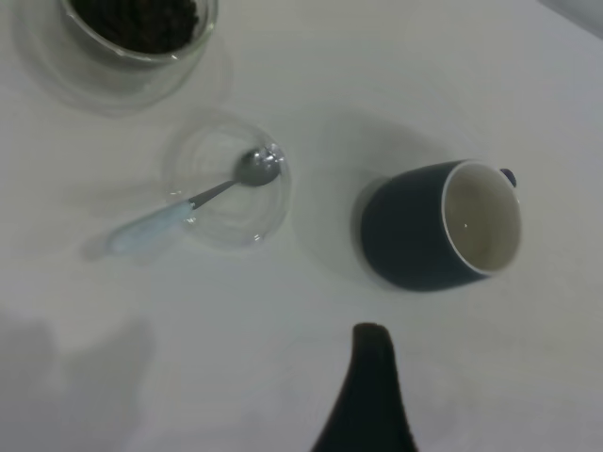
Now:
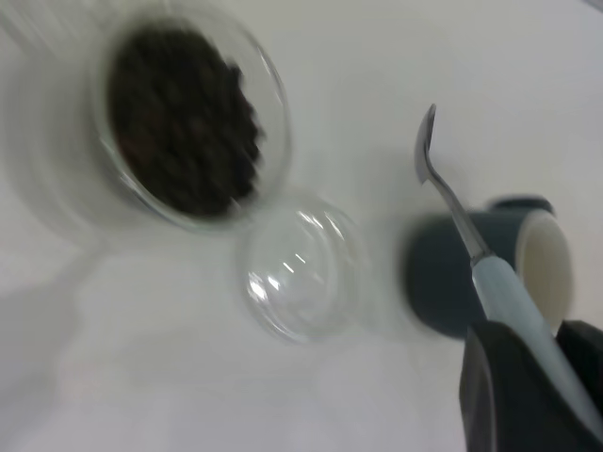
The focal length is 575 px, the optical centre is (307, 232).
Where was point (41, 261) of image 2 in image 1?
[22, 99]
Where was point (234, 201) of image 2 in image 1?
[158, 53]
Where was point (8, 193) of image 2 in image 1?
[9, 45]
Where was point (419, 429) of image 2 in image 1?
hidden
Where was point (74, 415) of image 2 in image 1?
[18, 220]
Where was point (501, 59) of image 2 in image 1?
[516, 77]
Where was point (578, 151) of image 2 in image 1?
out of view
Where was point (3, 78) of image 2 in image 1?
out of view
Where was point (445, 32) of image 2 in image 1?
[450, 38]
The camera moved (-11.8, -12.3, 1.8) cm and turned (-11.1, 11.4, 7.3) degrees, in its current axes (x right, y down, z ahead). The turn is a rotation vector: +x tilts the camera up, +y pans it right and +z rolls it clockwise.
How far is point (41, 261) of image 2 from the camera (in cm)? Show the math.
Same point in image 1: (22, 99)
Lens distortion: small
Without the rotation = (22, 99) rotated by (11.1, -11.4, -7.3) degrees = (-192, 0)
Disparity in y = 0 − 261 = -261 px
Pixels from centre = 0 − 232 = -232 px
Depth = (focal length × move down − pixels from centre × move ahead) / disparity = (575 × (-12.3) − (-232) × 1.8) / (-261) = (-7072.5 − (-417.6)) / (-261) = -6654.9 / (-261) = 25.5 cm
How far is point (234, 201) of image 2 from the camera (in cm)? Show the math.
Same point in image 1: (158, 53)
Lens distortion: small
Without the rotation = (158, 53) rotated by (11.1, -11.4, -7.3) degrees = (-26, -68)
Disparity in y = -68 − 201 = -269 px
Pixels from centre = -68 − 232 = -300 px
Depth = (focal length × move down − pixels from centre × move ahead) / disparity = (575 × (-12.3) − (-300) × 1.8) / (-269) = (-7072.5 − (-540)) / (-269) = -6532.5 / (-269) = 24.3 cm
